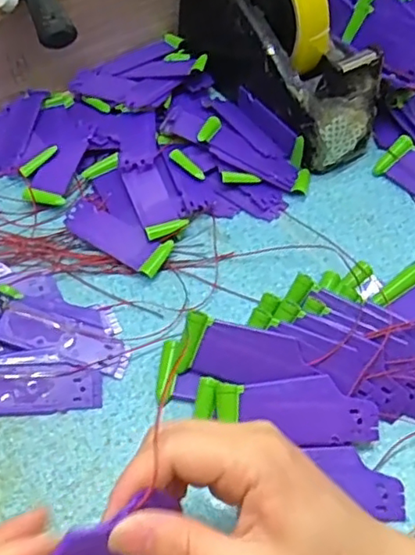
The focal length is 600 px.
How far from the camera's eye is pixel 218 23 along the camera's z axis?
18.75 inches

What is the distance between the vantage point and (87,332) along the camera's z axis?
370 mm

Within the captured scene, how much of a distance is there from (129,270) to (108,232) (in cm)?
3.2

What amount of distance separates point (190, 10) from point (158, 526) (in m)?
0.422

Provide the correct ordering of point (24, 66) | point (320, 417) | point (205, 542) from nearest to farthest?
point (205, 542), point (320, 417), point (24, 66)

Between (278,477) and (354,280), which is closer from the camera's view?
(278,477)

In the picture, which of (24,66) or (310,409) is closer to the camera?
(310,409)

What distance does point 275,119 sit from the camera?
46.2cm

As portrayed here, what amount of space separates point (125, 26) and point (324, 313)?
307 millimetres

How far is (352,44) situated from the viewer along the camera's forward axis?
50.6cm

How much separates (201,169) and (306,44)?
0.114 meters

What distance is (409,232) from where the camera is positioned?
17.09 inches

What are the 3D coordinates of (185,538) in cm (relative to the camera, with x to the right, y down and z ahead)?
(-0.8, 9.6, 21.8)

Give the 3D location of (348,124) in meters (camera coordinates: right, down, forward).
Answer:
(0.101, -0.109, 0.433)

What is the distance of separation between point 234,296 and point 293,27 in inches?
7.94

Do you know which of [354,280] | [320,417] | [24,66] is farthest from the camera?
[24,66]

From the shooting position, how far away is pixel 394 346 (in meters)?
0.351

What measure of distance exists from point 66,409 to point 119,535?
0.458 feet

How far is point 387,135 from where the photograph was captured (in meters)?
0.479

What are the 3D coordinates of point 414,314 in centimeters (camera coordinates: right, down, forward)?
(12.5, 2.2, 36.4)

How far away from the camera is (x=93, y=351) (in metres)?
0.364

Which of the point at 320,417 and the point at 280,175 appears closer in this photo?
the point at 320,417

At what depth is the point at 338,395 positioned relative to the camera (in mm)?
337
